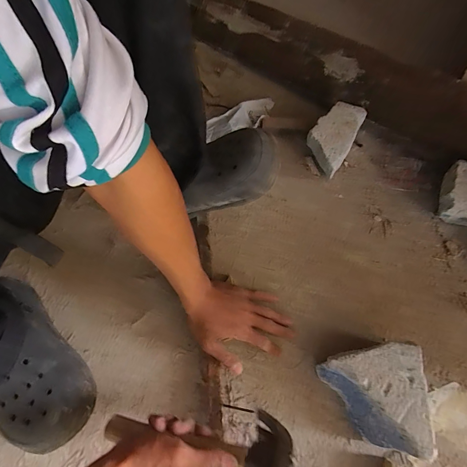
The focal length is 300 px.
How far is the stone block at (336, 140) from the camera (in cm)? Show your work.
Opposite edges: (364, 108), (324, 174)
True span ≈ 15.5 cm
Apparent span = √((364 − 324)² + (174 − 108)²) = 77 px
Depth = focal length × true span ÷ apparent span = 300 × 15.5 ÷ 77 = 60.4 cm
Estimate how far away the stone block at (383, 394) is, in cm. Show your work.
Opposite edges: (318, 377), (426, 377)
True span ≈ 14.9 cm
Apparent span = 426 − 318 = 108 px
Depth = focal length × true span ÷ apparent span = 300 × 14.9 ÷ 108 = 41.4 cm
